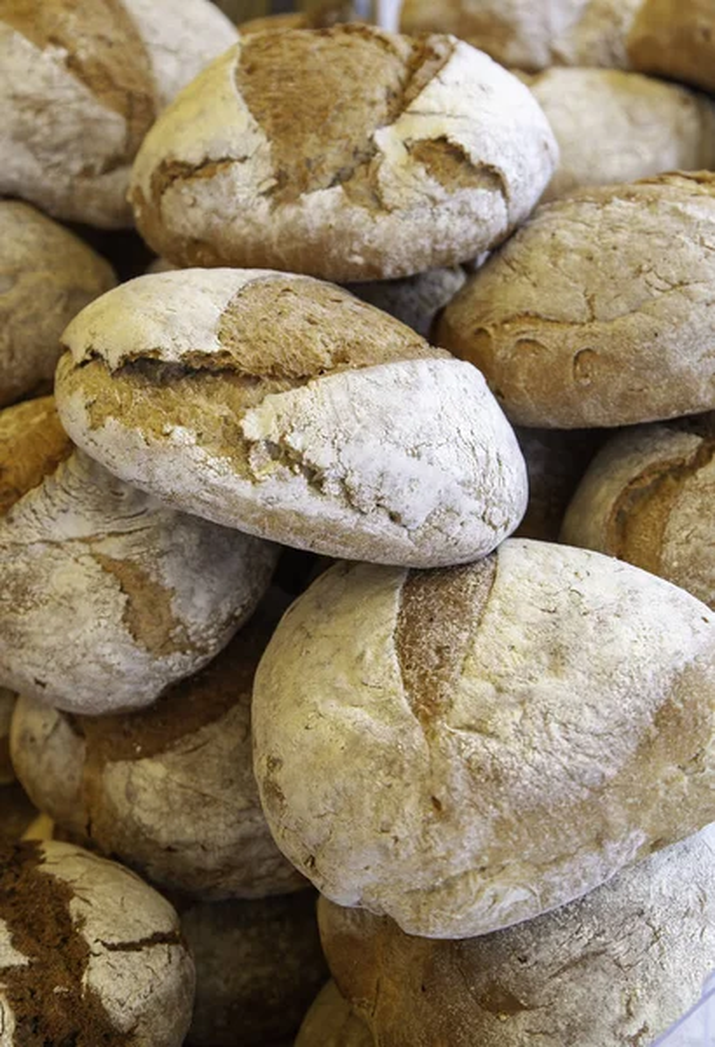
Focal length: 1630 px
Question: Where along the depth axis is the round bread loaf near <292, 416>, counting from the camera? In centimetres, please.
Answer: It's roughly 75.3 centimetres from the lens.

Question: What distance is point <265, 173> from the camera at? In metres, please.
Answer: It's about 0.874 metres away.

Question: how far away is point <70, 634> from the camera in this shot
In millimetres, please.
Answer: Approximately 867 millimetres.

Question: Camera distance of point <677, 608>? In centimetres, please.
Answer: 79.6 centimetres from the camera.

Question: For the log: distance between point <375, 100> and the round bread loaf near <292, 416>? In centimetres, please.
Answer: Just about 22.1 centimetres.

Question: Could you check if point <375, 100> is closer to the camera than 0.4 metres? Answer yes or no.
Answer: No

